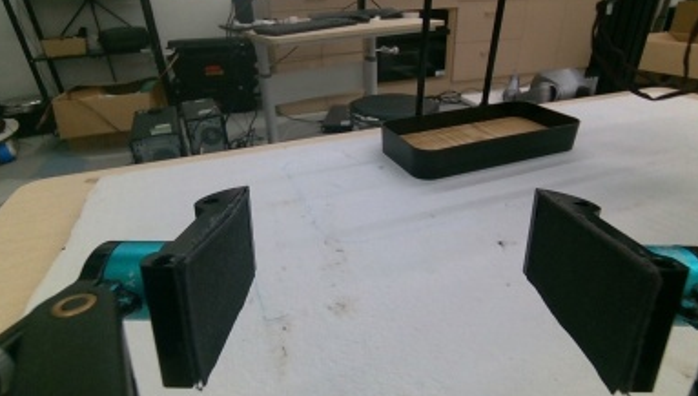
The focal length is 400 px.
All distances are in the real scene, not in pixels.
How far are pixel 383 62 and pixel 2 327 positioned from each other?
2415mm

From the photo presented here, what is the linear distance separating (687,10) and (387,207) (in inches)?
92.08

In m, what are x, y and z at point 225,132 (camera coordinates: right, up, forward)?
(-0.527, 0.280, 1.687)

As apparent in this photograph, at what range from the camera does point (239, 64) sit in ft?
8.328

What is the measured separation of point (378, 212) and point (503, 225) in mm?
99

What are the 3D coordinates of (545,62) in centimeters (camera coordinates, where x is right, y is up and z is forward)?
(150.2, 102.9, 297.7)

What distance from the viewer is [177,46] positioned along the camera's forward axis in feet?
8.004

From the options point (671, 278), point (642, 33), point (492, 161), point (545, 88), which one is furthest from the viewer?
point (545, 88)

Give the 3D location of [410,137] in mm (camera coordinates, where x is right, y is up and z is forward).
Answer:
(70, 68, 446)

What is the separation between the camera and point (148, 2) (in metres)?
2.352

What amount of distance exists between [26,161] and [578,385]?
8.977 ft

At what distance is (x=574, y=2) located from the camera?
2823 mm

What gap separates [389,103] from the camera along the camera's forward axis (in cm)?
138.8

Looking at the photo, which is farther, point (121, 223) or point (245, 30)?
point (245, 30)

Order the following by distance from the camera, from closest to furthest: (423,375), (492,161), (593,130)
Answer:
(423,375) → (492,161) → (593,130)

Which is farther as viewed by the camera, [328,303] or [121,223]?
[121,223]

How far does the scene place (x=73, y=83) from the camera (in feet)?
8.718

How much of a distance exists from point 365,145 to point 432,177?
0.362 ft

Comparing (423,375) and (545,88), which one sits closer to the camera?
(423,375)

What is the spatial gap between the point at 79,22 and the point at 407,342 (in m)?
3.208

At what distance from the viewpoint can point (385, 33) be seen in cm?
154.8

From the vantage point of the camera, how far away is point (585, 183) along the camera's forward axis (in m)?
0.359

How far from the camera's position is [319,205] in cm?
34.4
